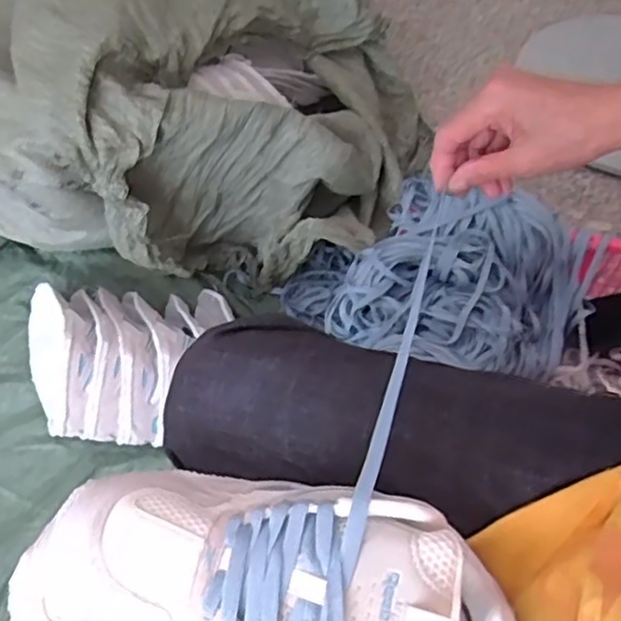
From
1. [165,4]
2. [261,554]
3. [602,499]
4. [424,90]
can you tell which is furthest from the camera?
[424,90]

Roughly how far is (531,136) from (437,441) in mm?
223

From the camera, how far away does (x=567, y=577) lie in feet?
1.116

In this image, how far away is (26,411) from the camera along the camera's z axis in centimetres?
82.9

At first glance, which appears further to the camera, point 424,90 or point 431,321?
point 424,90

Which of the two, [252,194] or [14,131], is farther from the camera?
[252,194]

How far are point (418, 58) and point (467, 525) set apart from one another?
113.1 cm

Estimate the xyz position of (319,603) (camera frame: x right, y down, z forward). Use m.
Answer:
(0.003, 0.132, 0.311)

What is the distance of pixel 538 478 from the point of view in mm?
382

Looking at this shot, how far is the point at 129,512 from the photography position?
13.32 inches

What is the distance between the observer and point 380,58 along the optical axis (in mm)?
1065

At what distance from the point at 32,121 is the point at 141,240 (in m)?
0.175

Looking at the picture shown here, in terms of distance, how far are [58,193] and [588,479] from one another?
2.028 ft

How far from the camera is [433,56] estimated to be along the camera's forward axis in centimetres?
132.1

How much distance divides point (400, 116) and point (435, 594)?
89.8cm

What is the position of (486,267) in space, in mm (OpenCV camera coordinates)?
(204, -51, 801)

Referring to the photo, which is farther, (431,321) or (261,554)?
(431,321)

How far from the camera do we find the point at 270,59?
1001 mm

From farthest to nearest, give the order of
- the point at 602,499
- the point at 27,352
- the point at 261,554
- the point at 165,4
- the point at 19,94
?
the point at 27,352 > the point at 165,4 > the point at 19,94 > the point at 602,499 > the point at 261,554

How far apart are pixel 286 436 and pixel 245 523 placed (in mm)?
65

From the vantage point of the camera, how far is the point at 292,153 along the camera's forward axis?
0.825 metres

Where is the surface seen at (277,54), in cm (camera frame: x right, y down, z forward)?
(-5.1, -39.0, 99.6)

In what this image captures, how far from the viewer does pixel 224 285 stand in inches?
36.41
